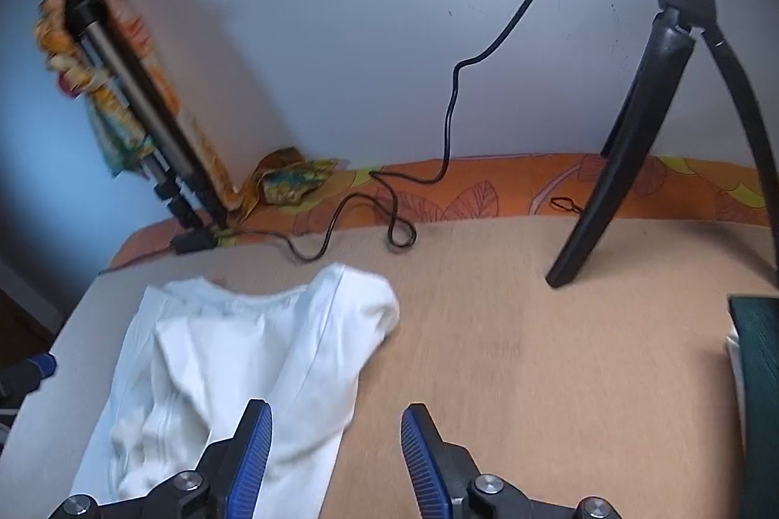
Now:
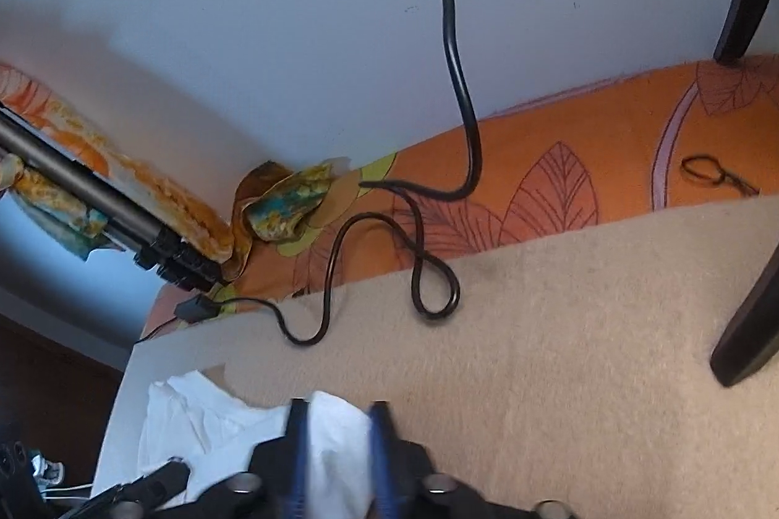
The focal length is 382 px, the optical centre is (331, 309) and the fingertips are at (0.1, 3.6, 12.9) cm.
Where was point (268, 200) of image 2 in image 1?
[281, 174]
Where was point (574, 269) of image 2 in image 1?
[479, 234]
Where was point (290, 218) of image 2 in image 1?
[298, 189]
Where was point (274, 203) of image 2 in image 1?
[285, 177]
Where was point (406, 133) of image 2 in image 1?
[392, 154]
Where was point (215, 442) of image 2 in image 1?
[212, 325]
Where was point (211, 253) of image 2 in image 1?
[224, 200]
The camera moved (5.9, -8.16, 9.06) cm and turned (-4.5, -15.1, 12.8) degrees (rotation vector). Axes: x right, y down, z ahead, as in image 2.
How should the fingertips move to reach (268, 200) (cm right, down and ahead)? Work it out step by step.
Match in image 1: (281, 174)
Lens distortion: small
With the camera's turn undone = (281, 174) rotated by (4.5, 15.1, -12.8) degrees = (349, 144)
Parallax in x = 349 − 268 = 81 px
Pixels from centre = 349 − 331 = 18 px
Depth = (focal length × move right − pixels from centre × move ahead) ÷ parallax = (382 × 5.9 − 18 × 9.06) ÷ 81 = (2253.8 − 163.08) ÷ 81 = 2090.72 ÷ 81 = 25.8 cm
Right of the camera ≈ -4.4 cm
Down from the camera ≈ -7.7 cm
From the fingertips = (right, down, depth) − fingertips = (-4.4, -7.7, 25.8) − (0.1, 3.6, 12.9) = (-4.5, -11.3, 12.9) cm
Between the fingers? no
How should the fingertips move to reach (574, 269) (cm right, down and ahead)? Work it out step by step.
Match in image 1: (479, 234)
Lens distortion: too large to triangulate
Estimated depth ≈ 11.4 cm
Right of the camera ≈ 8.5 cm
Down from the camera ≈ -1.4 cm
From the fingertips = (right, down, depth) − fingertips = (8.5, -1.4, 11.4) − (0.1, 3.6, 12.9) = (8.4, -5.0, -1.5) cm
Between the fingers? no
